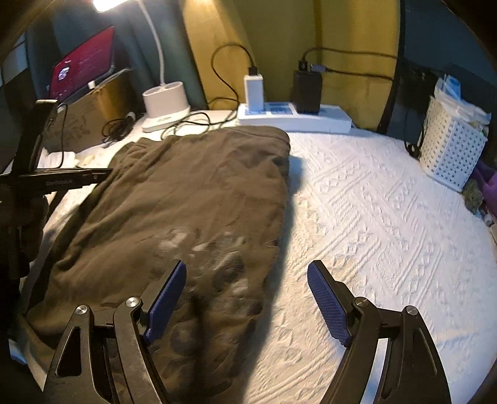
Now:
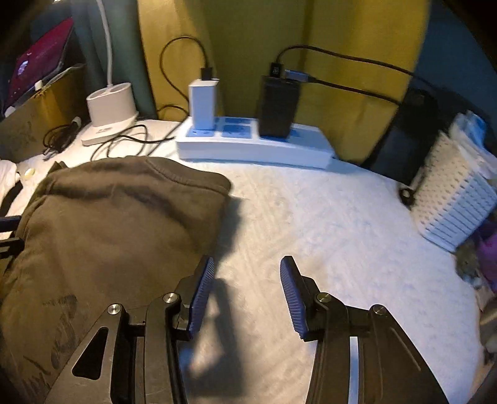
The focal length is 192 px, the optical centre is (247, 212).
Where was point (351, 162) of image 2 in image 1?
[367, 129]
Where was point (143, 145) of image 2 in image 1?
[207, 126]
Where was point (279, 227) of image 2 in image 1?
[323, 166]
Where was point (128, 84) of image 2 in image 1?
[180, 83]
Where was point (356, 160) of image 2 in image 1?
[371, 127]
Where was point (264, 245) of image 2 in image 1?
[315, 175]
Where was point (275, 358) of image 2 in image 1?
[338, 241]
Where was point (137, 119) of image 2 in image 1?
[190, 110]
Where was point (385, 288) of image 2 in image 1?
[404, 204]
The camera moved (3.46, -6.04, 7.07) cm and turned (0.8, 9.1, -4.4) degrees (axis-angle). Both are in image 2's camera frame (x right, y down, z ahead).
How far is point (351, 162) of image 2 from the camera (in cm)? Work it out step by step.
Same point in image 1: (367, 129)
Lens distortion: too large to triangulate
Estimated depth ≈ 24.2 cm
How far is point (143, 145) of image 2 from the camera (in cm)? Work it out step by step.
Same point in image 1: (207, 126)
Lens distortion: too large to triangulate
Estimated depth ≈ 22.4 cm
